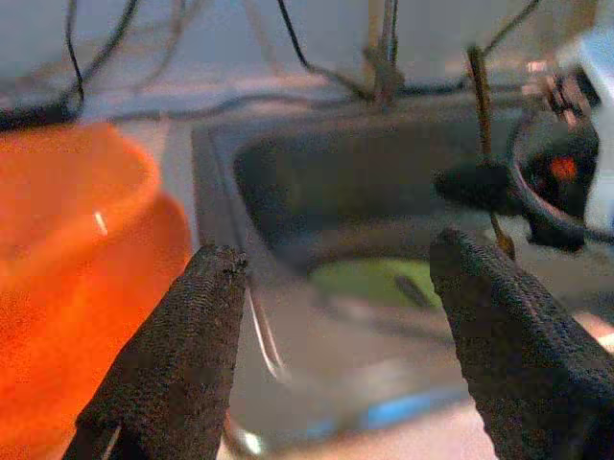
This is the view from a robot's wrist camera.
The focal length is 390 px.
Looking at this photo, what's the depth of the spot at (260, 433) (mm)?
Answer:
134 mm
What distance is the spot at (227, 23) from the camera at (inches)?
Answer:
18.0 in
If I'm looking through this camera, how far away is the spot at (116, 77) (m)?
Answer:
0.449 m
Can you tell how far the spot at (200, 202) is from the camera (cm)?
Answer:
29.4 cm
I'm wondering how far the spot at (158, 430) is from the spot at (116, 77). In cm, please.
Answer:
49.4 cm
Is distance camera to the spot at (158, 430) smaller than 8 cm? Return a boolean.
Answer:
True
